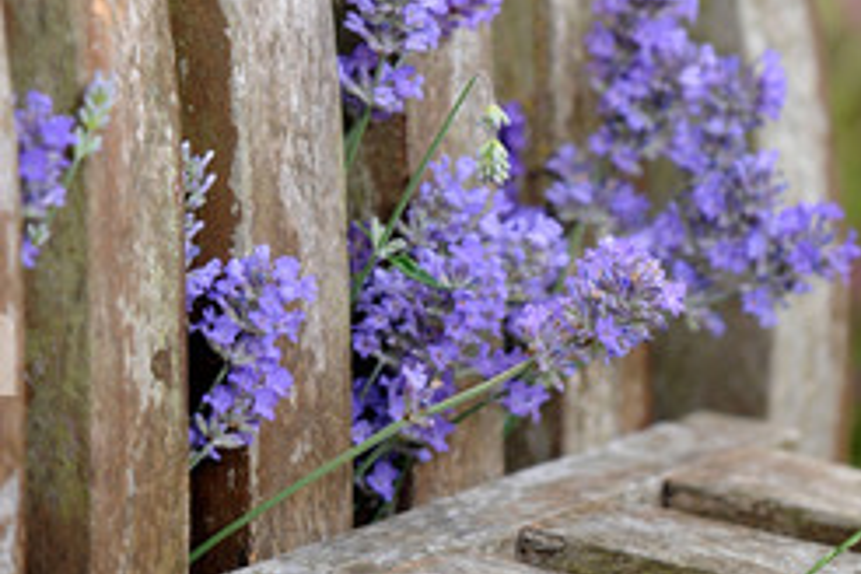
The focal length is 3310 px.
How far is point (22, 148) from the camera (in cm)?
87.8
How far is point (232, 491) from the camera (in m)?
0.976
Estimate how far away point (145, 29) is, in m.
0.927
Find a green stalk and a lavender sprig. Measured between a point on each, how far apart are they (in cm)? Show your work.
Green stalk: pixel (358, 453), depth ≈ 100.3 cm
Lavender sprig: pixel (554, 348), depth ≈ 97.6 cm
Offset in the image plane ≈ 6.9 cm
Depth offset = 100.3 - 97.6 = 2.7 cm
Total distance = √(offset in the image plane² + depth offset²) = √(6.9² + 2.7²) = 7.4 cm
